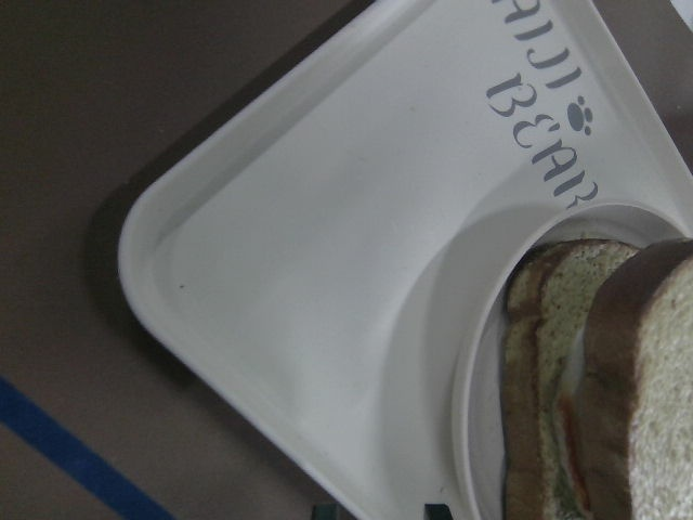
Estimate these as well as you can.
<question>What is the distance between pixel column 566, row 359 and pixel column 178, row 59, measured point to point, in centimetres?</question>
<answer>19.6 centimetres</answer>
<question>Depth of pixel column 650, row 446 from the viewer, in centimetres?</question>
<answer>17.6 centimetres</answer>
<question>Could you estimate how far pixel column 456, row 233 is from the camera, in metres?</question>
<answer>0.227 metres</answer>
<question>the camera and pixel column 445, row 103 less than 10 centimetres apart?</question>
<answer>Nope</answer>
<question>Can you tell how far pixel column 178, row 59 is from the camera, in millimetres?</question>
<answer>177 millimetres</answer>
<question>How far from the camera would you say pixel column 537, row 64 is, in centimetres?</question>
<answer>25.5 centimetres</answer>
